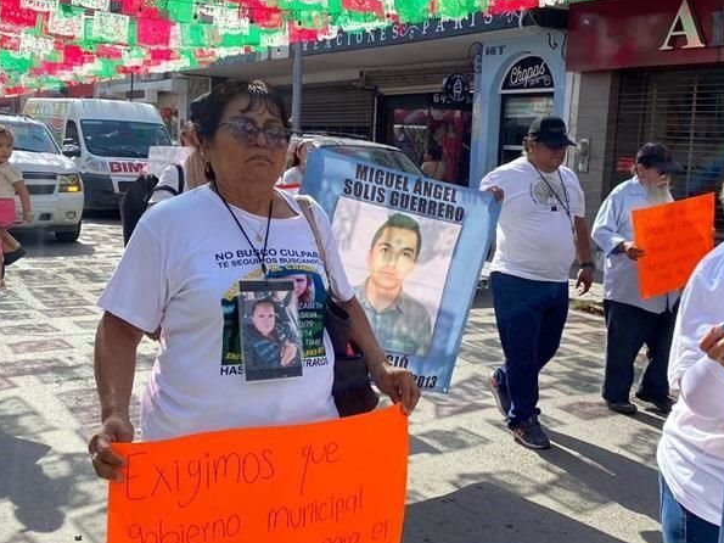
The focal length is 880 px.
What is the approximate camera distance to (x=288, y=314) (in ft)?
7.56

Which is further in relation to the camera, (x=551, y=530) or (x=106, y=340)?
(x=551, y=530)

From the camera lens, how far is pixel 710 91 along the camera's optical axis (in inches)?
471

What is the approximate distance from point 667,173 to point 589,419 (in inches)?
68.4

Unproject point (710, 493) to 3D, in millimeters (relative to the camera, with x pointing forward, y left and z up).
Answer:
(2074, -842, -538)

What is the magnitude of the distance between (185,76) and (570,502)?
2562 cm

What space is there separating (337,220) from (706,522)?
9.54 ft

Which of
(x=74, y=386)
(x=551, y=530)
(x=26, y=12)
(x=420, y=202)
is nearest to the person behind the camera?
(x=551, y=530)

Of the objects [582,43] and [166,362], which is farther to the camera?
[582,43]

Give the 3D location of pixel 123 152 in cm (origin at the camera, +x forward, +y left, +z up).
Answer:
(1779, 471, 236)

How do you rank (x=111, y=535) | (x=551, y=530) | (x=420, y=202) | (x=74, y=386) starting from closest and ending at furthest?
(x=111, y=535)
(x=551, y=530)
(x=420, y=202)
(x=74, y=386)

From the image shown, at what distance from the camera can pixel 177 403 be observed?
2290 mm

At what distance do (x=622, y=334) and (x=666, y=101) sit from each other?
7887 millimetres

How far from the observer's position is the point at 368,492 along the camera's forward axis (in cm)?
245

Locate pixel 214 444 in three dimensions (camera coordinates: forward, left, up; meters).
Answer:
(2.17, 0.36, -0.42)

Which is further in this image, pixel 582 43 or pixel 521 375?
pixel 582 43

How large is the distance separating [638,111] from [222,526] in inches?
476

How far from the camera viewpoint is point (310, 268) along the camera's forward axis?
2.40 m

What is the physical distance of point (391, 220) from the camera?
474 centimetres

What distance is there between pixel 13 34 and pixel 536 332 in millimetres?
9183

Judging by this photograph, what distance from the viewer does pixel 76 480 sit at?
4.61 meters

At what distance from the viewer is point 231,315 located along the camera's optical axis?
223cm

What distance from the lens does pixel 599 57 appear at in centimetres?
1306
